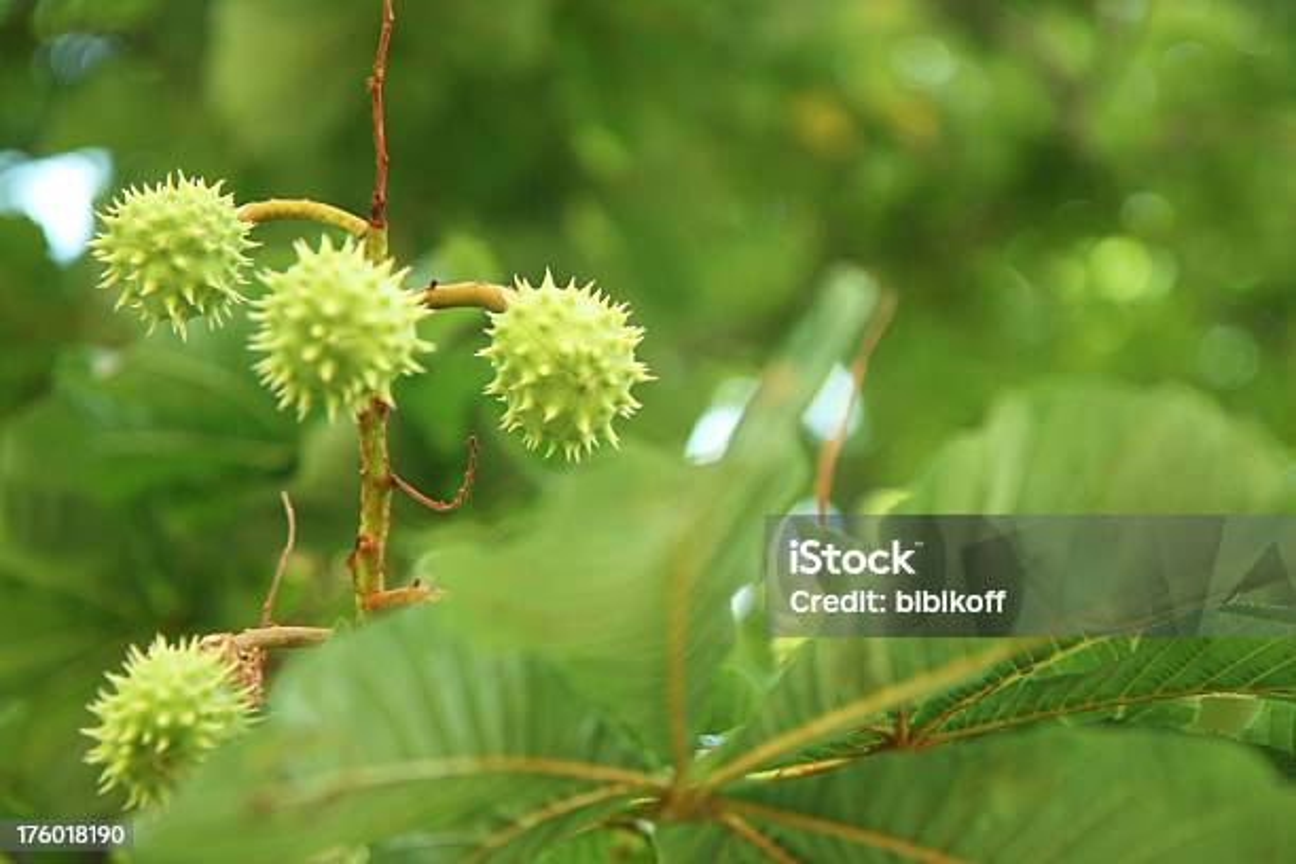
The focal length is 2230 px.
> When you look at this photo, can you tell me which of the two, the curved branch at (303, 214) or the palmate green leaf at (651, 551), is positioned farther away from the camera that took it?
curved branch
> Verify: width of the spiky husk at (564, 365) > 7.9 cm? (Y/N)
N
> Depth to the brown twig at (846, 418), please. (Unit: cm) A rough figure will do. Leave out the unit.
60
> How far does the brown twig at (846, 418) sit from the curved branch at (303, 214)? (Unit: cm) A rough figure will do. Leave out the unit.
15
